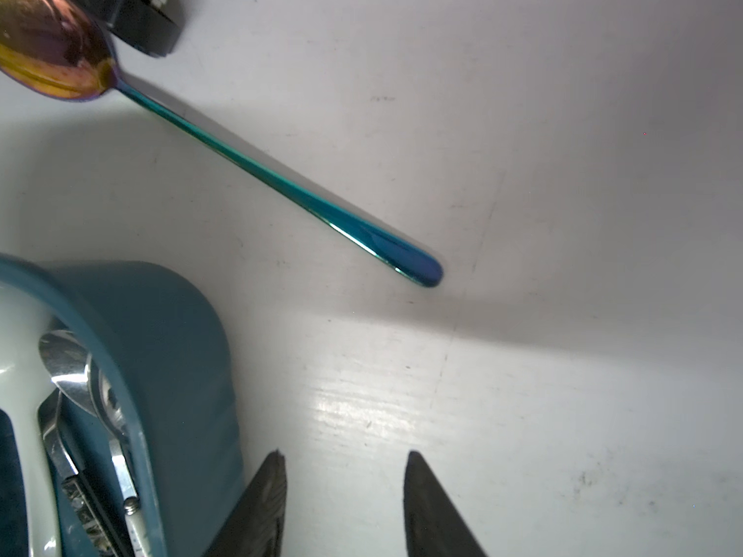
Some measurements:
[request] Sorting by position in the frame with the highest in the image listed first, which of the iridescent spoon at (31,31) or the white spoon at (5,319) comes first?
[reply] The iridescent spoon
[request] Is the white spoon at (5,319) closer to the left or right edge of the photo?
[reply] Left
